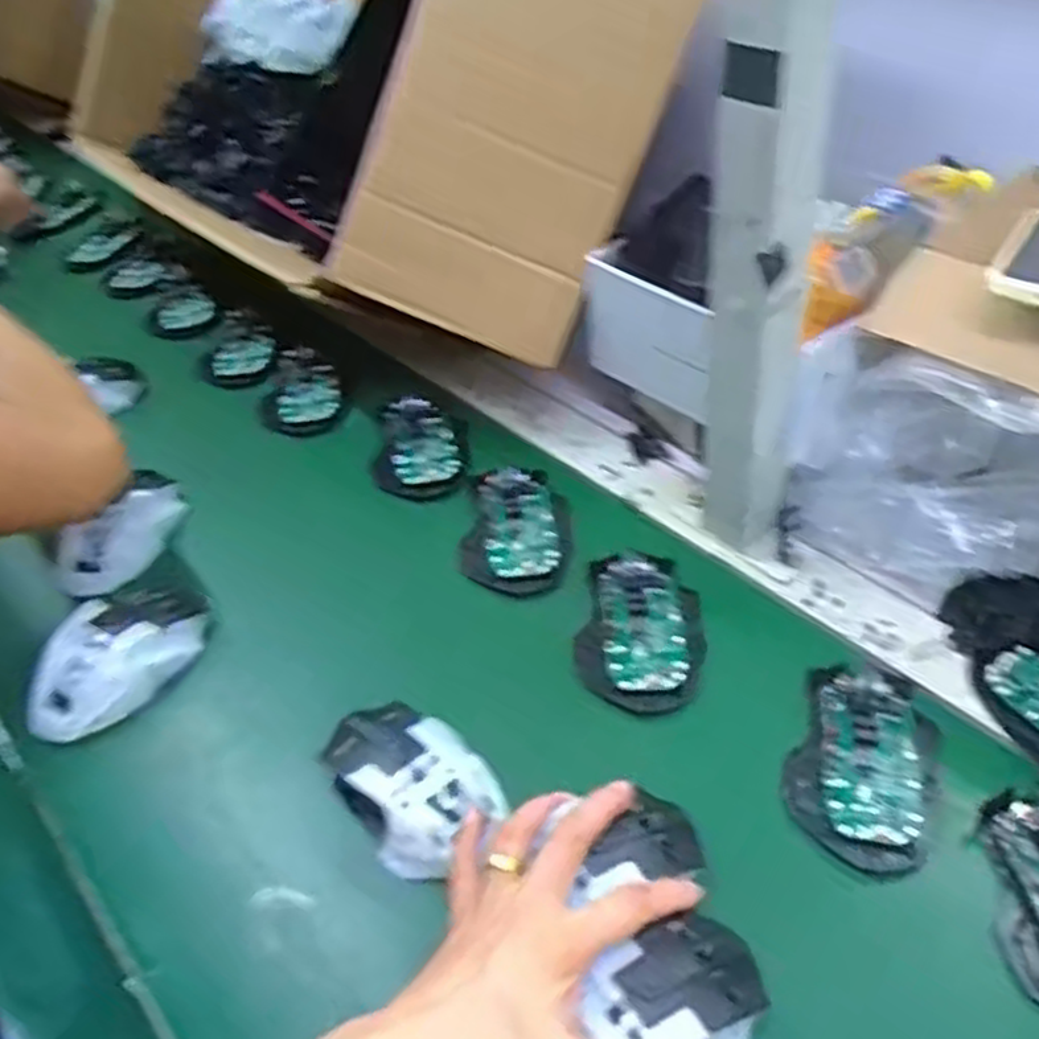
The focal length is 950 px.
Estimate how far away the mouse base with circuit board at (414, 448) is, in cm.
71.0
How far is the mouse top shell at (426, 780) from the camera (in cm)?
49.1
